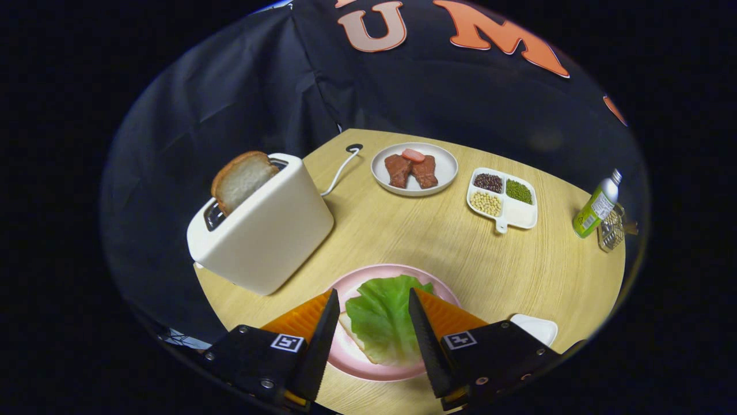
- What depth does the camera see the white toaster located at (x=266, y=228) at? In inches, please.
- around 8.4 in
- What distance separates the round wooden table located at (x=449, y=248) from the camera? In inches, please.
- around 11.4 in
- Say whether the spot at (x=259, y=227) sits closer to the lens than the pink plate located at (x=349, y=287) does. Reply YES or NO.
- YES
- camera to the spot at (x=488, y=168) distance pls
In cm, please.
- around 41.3 cm
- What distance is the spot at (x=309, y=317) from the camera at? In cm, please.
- around 9.4 cm
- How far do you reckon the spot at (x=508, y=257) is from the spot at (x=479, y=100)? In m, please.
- around 0.528 m
